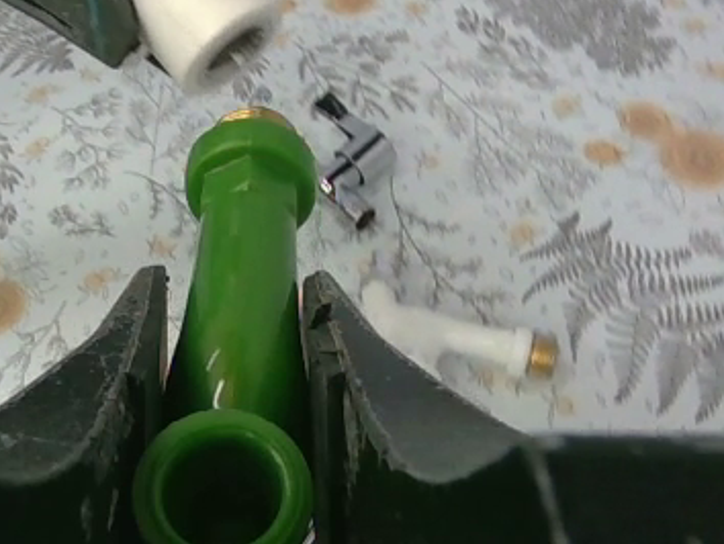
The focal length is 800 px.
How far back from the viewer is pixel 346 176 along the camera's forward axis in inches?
20.00

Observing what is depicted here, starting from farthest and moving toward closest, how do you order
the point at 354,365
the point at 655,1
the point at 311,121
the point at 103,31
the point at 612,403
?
the point at 655,1 > the point at 311,121 > the point at 612,403 > the point at 103,31 > the point at 354,365

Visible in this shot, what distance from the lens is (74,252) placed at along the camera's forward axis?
1.687 ft

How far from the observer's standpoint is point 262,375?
0.116 meters

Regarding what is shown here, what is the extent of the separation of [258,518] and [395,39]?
1.757 ft

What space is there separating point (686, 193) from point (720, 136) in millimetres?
53

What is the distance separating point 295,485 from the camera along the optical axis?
96 mm

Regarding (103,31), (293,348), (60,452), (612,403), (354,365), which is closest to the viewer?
(60,452)

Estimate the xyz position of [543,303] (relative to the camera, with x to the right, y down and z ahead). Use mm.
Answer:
(100, 17, 474)

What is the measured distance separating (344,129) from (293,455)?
440 mm

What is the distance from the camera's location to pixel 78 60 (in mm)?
614

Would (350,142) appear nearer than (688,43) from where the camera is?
Yes

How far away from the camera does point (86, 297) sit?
1.623ft

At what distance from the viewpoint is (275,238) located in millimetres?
139

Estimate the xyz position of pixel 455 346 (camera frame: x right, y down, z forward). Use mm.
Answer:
(48, 39, 444)

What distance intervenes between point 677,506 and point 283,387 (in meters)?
0.084

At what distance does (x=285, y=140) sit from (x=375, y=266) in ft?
1.112

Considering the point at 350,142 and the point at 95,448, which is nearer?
the point at 95,448

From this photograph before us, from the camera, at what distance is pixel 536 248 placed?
0.493 metres

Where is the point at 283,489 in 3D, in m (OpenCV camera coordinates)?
(-0.010, 0.026, 0.097)

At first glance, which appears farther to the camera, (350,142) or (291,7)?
(291,7)

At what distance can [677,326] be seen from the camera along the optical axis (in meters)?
0.461

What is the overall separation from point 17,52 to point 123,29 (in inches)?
19.03
